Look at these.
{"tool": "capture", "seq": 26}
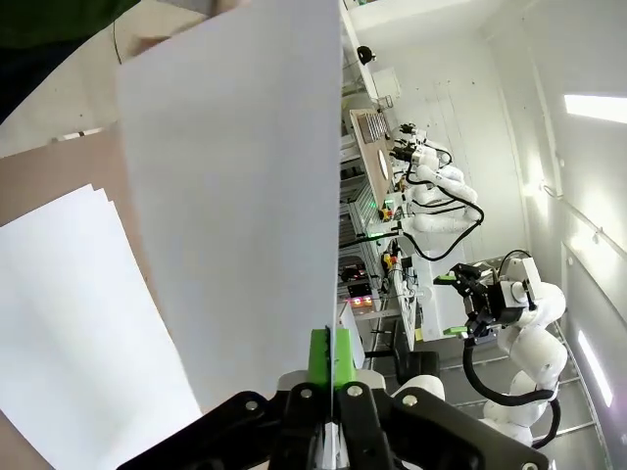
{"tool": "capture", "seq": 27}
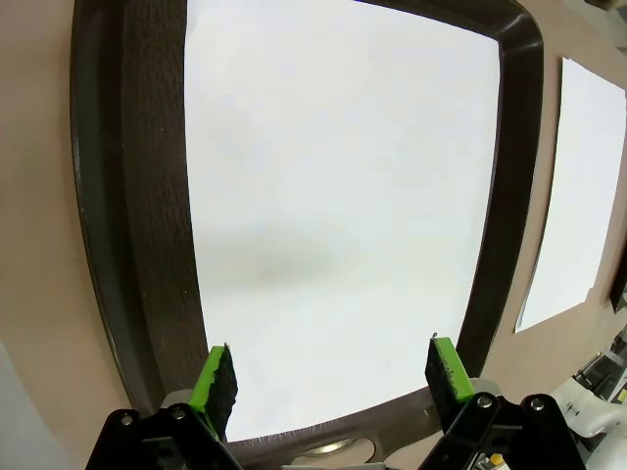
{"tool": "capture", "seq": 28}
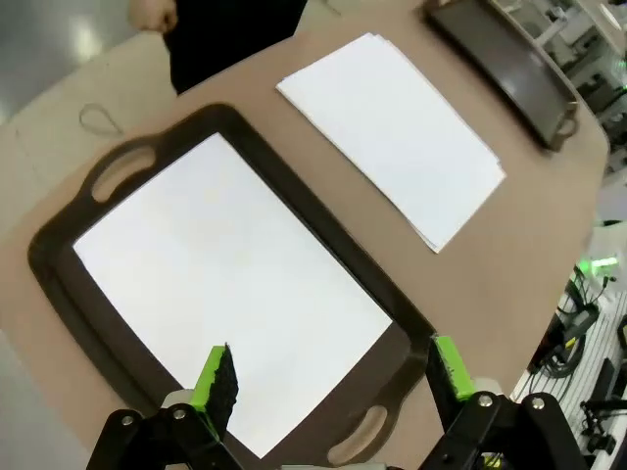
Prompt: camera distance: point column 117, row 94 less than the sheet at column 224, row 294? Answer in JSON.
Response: {"estimate": false}

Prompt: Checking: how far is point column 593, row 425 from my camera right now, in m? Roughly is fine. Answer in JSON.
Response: {"estimate_m": 0.6}

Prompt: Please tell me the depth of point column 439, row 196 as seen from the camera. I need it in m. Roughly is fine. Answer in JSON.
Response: {"estimate_m": 0.5}

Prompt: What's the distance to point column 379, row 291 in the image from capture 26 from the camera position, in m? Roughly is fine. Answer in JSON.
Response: {"estimate_m": 2.3}

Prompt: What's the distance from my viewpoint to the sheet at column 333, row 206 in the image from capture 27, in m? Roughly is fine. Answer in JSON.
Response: {"estimate_m": 0.2}

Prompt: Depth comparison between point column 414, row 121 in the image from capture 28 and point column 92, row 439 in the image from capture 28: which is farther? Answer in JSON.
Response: {"estimate": "point column 414, row 121 in the image from capture 28"}

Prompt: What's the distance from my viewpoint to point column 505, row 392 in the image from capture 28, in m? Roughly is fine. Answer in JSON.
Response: {"estimate_m": 0.4}

